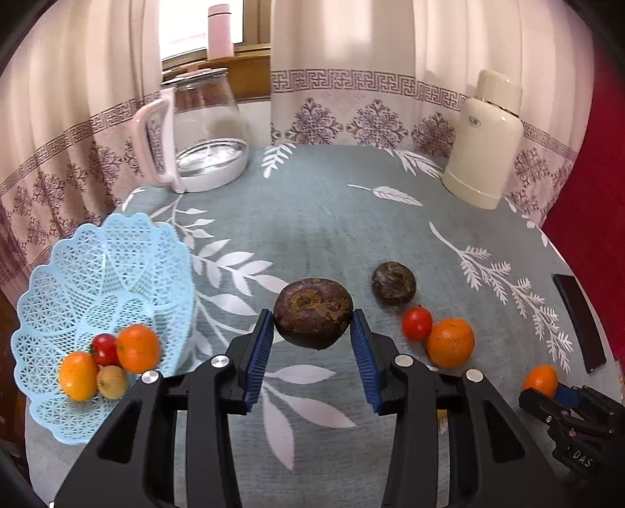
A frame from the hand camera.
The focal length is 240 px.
What's the depth of the surface at [223, 366] in this frame?
1: 132 mm 2: 246 mm 3: 38 mm 4: 71 mm
4
Which of the dark brown round fruit at [313, 317] and the cream thermos jug at [483, 145] is at the greater distance from the camera?
1: the dark brown round fruit 2: the cream thermos jug
2
How far does the camera sit from the white handle at [170, 136]?
1: 108 mm 2: 173 mm 3: 68 mm 4: 275 mm
4
Please tell me the depth of the surface at [303, 431] as seen from the camera.
1: 127 mm 2: 58 mm
1
Let me know the depth of the surface at [355, 374].
1: 85 mm 2: 158 mm 3: 292 mm 4: 46 mm
2
i need the depth for the surface at [280, 125]
1: 242 mm 2: 862 mm 3: 457 mm
3
Can you tell how far the surface at [363, 273] is from the camera?
1: 57 mm 2: 229 mm 3: 91 mm 4: 144 mm
2
